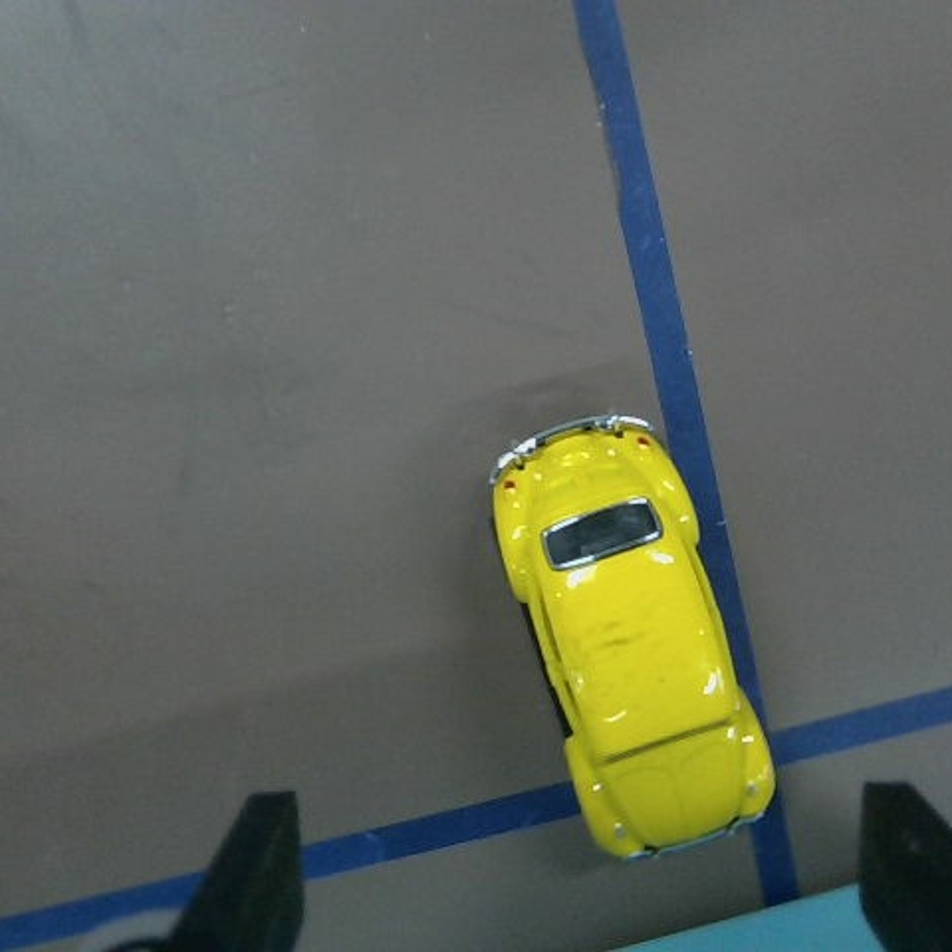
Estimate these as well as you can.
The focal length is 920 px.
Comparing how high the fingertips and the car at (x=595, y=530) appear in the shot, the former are lower.
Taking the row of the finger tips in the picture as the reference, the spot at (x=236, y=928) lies below it.
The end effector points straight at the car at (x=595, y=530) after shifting 1 cm to the right and 4 cm up.
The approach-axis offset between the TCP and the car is 5 cm.
